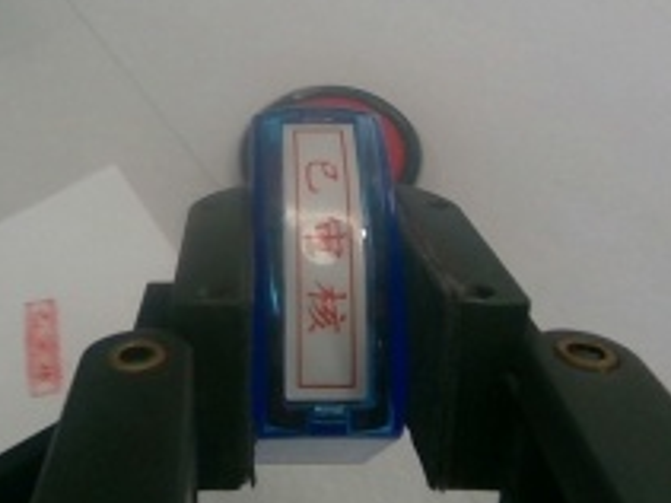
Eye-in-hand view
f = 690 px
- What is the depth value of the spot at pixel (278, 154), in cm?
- ~10.1 cm.
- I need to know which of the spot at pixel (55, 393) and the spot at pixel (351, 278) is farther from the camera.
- The spot at pixel (55, 393).
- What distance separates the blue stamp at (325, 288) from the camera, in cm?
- ~9.2 cm.
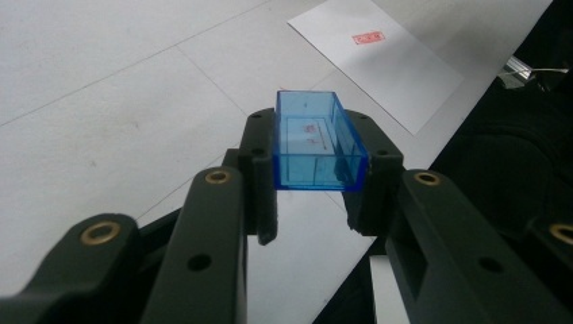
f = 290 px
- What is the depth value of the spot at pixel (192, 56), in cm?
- ~21.8 cm.
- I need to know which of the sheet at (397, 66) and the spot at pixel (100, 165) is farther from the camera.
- The sheet at (397, 66).
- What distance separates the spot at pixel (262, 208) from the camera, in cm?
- ~8.9 cm.
